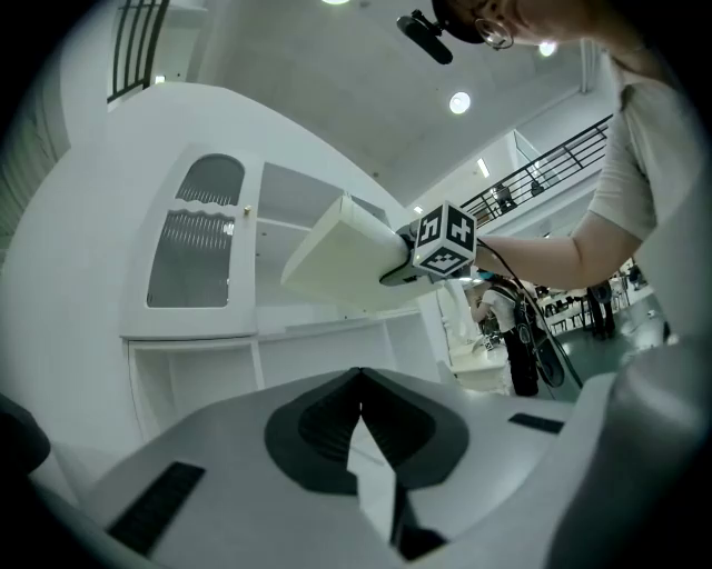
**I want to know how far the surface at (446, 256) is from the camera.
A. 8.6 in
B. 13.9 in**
A.

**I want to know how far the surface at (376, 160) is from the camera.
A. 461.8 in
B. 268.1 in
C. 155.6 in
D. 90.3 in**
C.

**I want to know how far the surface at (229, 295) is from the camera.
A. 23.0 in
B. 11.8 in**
B.

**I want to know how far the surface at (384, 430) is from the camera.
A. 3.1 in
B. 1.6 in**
A.

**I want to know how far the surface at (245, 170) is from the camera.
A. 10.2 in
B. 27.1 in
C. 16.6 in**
C.

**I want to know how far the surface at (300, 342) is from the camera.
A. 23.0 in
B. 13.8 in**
A.

